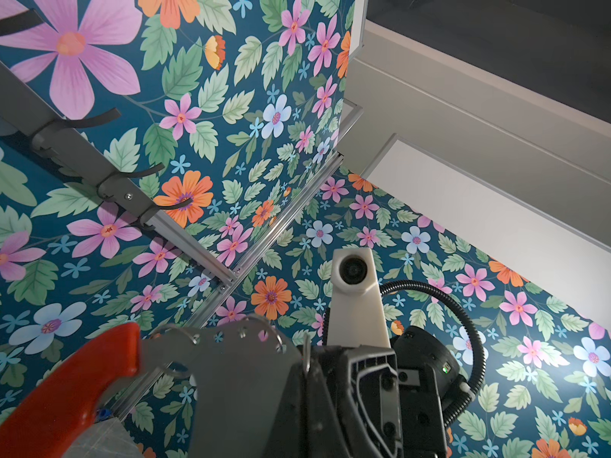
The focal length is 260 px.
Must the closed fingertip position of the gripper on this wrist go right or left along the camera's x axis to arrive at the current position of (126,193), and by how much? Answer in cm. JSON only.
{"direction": "left", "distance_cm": 23.0}

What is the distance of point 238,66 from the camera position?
1.328 ft

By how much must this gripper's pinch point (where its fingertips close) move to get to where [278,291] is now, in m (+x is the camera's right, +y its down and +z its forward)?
(-0.081, 0.123, 0.672)

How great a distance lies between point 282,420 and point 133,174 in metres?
0.324

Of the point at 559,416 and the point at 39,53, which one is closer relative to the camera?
the point at 39,53

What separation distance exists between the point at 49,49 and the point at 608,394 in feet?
3.890

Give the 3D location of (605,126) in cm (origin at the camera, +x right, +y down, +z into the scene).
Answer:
(132.3, -41.9, 112.2)

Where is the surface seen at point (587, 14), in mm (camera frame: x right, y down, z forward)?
(1327, -938, 1205)

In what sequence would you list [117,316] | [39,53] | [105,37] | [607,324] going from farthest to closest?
[607,324] > [117,316] > [105,37] > [39,53]

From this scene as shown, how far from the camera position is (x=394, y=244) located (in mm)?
801

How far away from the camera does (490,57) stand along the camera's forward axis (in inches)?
50.31

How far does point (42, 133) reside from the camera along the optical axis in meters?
0.234

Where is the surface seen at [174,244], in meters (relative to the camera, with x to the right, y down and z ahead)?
(-0.235, 0.026, 0.462)

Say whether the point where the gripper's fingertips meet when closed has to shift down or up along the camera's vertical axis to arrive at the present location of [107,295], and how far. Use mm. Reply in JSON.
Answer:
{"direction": "down", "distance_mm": 56}

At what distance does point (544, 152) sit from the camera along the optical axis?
1.303 m

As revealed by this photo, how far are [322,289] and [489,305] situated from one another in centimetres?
47.4

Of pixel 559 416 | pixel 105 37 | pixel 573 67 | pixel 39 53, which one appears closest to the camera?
pixel 39 53

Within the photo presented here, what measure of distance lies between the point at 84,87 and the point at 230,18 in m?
0.201

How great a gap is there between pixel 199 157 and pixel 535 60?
1669 millimetres

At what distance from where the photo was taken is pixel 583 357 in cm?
65.3

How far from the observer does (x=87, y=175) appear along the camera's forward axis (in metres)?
0.285

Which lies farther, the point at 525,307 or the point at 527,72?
the point at 527,72

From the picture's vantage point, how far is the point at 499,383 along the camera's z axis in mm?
642

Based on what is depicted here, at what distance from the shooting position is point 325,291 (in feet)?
2.484

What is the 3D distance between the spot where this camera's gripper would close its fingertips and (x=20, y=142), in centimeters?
35.5

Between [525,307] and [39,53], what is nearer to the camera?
[39,53]

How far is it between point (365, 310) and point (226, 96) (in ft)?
1.249
